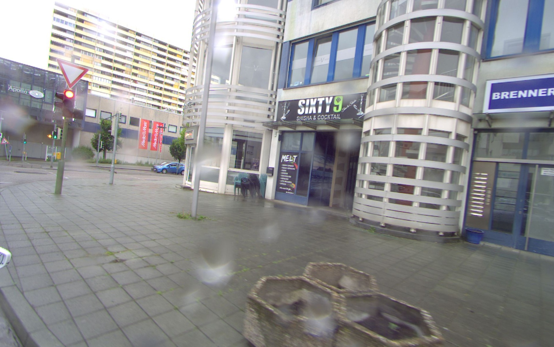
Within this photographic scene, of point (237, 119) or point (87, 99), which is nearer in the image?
point (237, 119)

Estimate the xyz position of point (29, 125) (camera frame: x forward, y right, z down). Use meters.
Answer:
(45.29, -39.55, -8.47)

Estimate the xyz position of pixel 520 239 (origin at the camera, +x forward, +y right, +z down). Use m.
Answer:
(7.38, 6.28, 1.45)

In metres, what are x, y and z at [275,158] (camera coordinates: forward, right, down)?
(13.09, -0.14, -1.01)

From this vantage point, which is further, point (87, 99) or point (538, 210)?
point (87, 99)

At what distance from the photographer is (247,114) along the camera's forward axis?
14011mm

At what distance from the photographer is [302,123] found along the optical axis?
39.7ft

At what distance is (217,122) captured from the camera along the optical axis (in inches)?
535

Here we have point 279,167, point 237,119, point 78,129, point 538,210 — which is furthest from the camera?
point 78,129

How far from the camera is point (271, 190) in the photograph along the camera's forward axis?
13.1 metres

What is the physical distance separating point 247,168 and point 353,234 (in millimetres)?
11170

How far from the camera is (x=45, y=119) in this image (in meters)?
40.7

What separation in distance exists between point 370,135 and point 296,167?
3.93 metres

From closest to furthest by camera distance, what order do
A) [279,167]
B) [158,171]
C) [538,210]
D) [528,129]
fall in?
1. [528,129]
2. [538,210]
3. [279,167]
4. [158,171]

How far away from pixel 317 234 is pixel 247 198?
7.23 m

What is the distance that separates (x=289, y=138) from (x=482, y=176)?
732 centimetres

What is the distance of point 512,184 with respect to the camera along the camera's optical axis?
7.58 m

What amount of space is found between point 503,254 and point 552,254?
0.95m

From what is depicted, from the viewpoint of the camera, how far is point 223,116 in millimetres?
13509

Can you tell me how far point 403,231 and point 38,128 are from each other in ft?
190

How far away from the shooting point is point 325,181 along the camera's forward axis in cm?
1278

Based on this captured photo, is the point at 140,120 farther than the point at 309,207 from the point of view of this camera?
Yes

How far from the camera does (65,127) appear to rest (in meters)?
43.6
